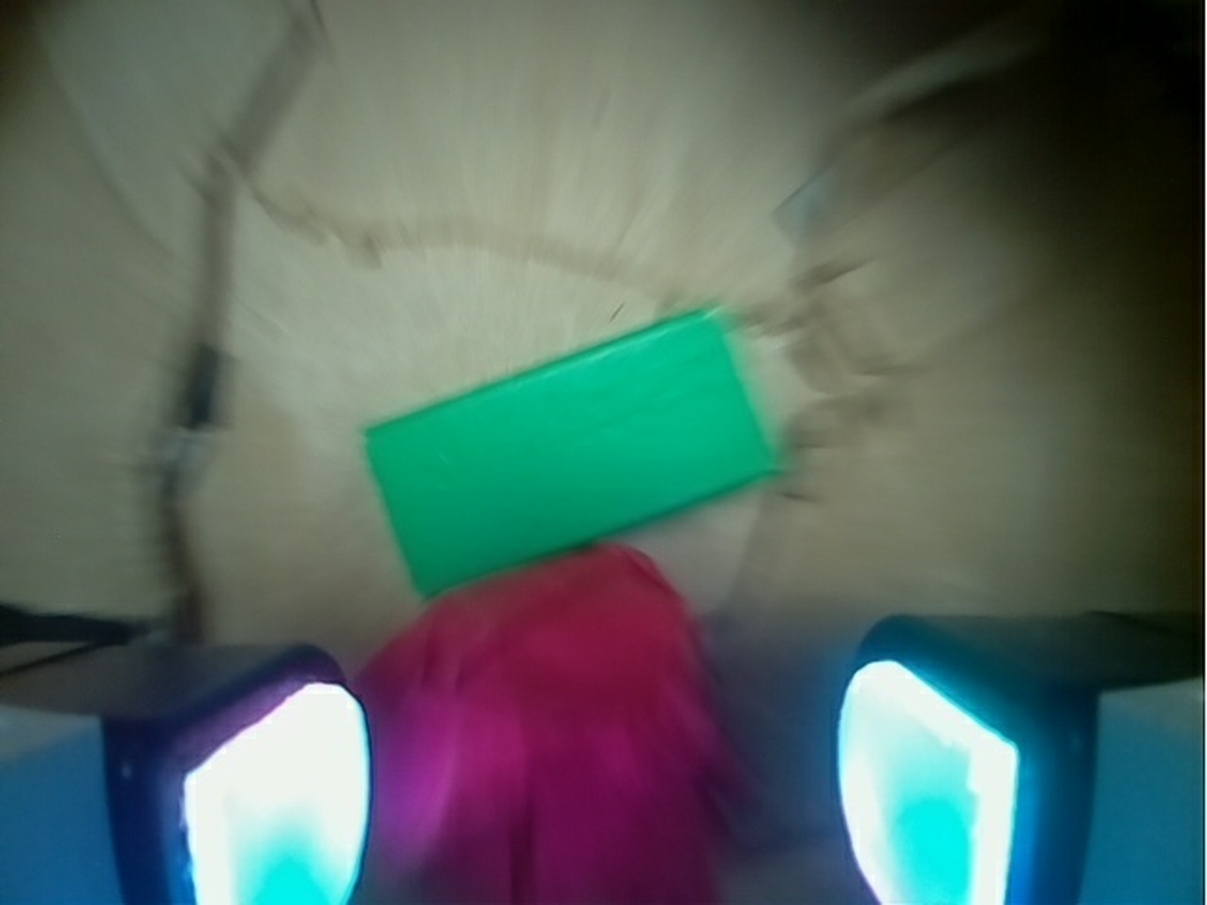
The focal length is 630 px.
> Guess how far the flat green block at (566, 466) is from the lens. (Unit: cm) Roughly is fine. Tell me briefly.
The range from the camera to the flat green block at (566, 466) is 10 cm.
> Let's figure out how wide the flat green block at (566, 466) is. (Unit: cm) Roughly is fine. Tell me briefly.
Side to side, the width of the flat green block at (566, 466) is about 3 cm.
